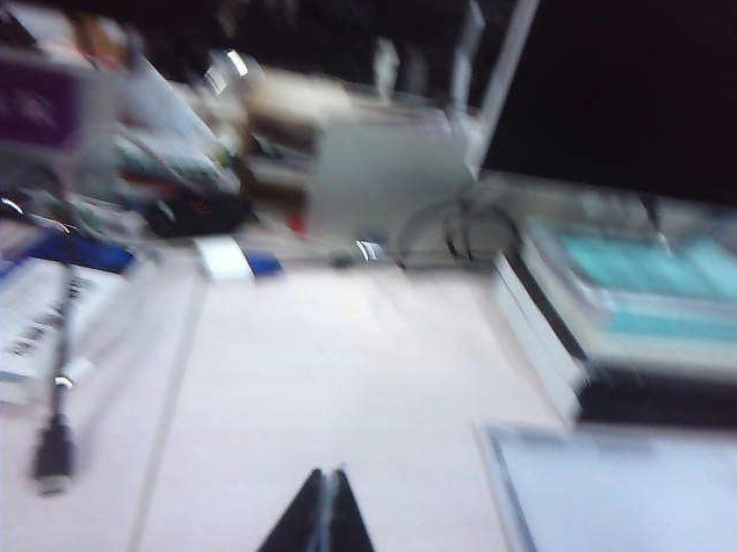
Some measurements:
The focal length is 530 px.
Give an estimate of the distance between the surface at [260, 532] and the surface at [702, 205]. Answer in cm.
Close to 44.7 cm.

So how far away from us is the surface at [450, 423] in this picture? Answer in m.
The camera is 0.420 m from the surface at [450, 423].

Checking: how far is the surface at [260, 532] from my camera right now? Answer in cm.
Around 31.2 cm.

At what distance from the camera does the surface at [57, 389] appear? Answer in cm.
Estimated at 35.4 cm.

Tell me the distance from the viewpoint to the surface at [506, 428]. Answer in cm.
Approximately 42.8 cm.

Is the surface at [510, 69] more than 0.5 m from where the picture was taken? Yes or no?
no

